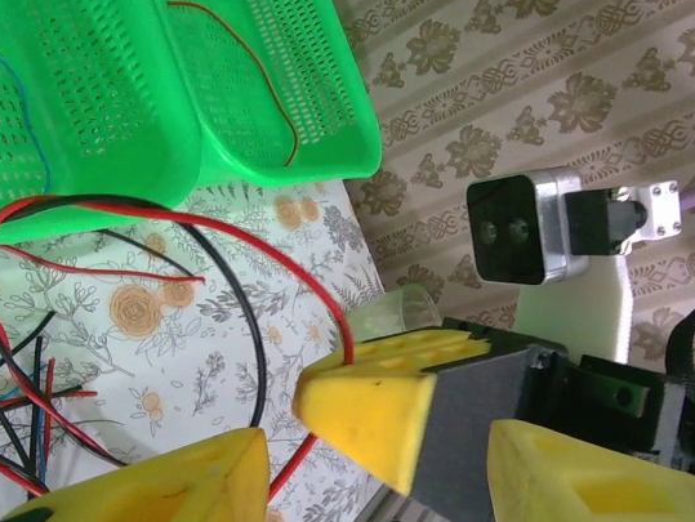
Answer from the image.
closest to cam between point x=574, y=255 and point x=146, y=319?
Point x=574, y=255.
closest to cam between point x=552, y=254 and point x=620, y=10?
Point x=552, y=254.
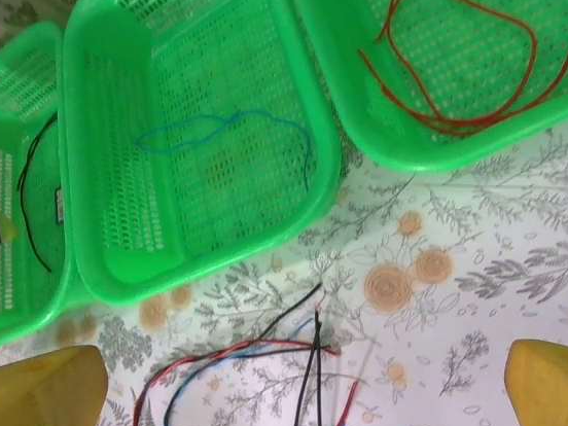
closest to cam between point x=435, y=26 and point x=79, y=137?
Point x=435, y=26.
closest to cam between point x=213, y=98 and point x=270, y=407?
Point x=270, y=407.
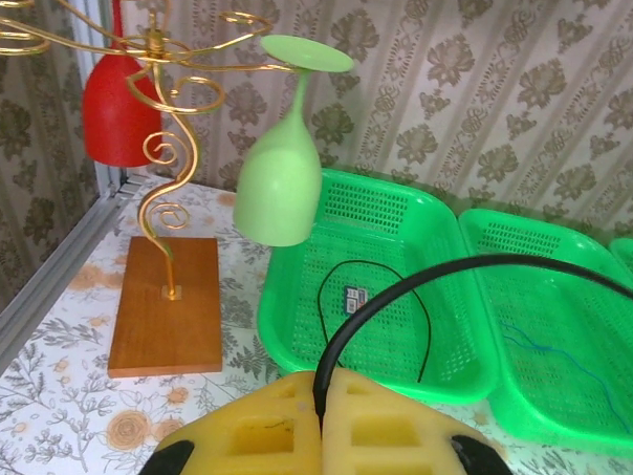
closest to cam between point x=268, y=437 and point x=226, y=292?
Point x=268, y=437.
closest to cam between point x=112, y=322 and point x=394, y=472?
Point x=394, y=472.
